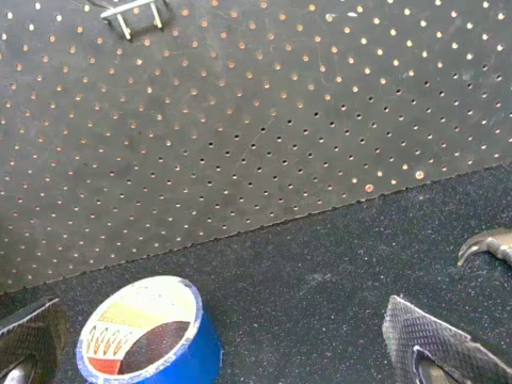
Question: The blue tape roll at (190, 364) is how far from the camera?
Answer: In this image, the depth of the blue tape roll at (190, 364) is roughly 218mm.

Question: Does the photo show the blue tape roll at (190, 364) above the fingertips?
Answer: No.

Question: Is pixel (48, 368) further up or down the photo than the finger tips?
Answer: Pixel (48, 368) is further down in the photo.

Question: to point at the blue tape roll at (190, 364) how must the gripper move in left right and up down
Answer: Aligning the claw with the blue tape roll at (190, 364) in the gripper's frame takes 23mm left and 123mm down.

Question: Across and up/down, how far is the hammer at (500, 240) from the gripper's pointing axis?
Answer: Aligning the claw with the hammer at (500, 240) in the end effector's frame takes 199mm right and 75mm down.

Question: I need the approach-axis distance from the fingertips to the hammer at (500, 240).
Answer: The hammer at (500, 240) lies ahead of the gripper tips, along the gripper axis, by 138mm.

